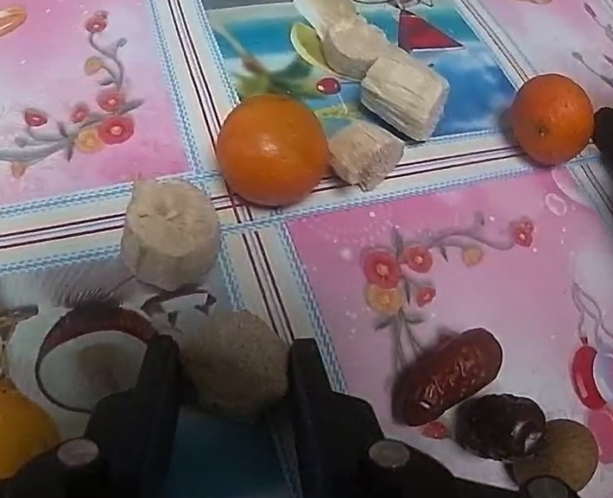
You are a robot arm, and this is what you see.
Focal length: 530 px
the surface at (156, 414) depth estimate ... 0.09 m
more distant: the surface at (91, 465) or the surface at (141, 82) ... the surface at (141, 82)
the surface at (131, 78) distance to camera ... 0.17 m
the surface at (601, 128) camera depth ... 0.20 m
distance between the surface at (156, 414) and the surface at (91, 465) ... 0.02 m
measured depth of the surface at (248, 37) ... 0.20 m
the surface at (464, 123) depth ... 0.19 m
